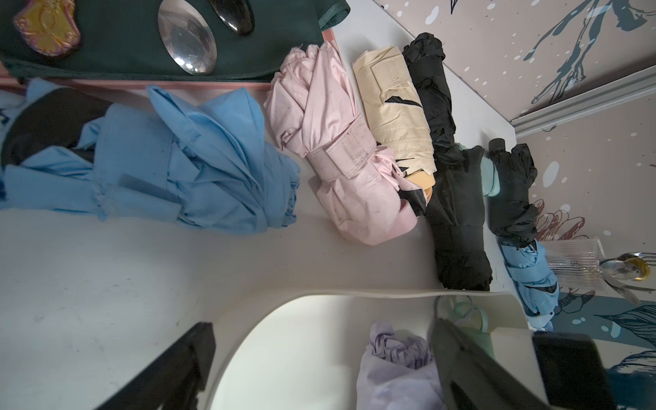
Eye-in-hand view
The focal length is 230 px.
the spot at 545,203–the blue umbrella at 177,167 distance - 813 mm
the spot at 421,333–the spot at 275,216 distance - 245 mm
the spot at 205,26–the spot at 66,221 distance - 162 mm
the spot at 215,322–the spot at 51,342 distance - 81 mm
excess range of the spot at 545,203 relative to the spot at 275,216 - 454 mm
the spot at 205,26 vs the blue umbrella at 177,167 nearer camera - The blue umbrella at 177,167
